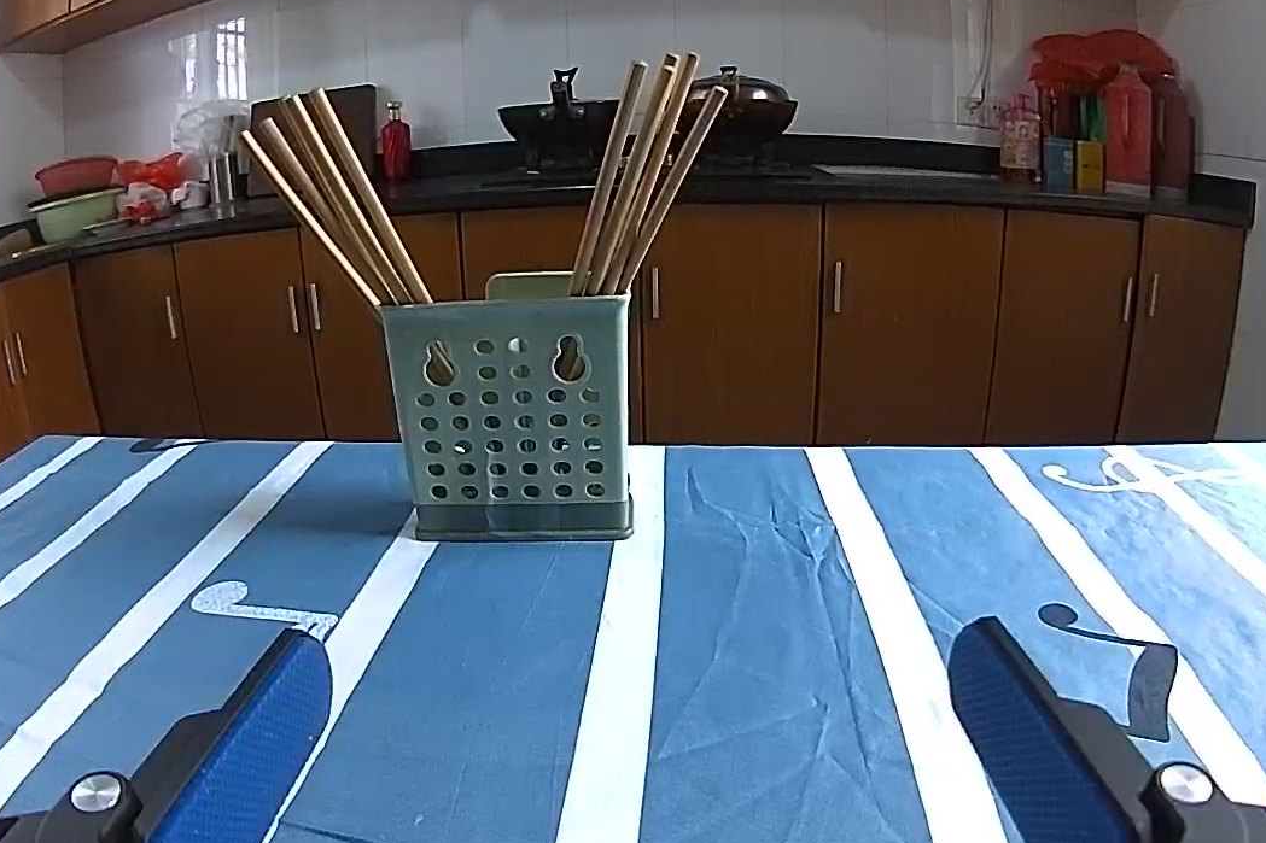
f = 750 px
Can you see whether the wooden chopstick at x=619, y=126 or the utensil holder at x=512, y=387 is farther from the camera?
the utensil holder
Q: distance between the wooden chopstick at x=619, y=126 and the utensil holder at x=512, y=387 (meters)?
0.147 meters
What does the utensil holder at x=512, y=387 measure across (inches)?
5.0 inches
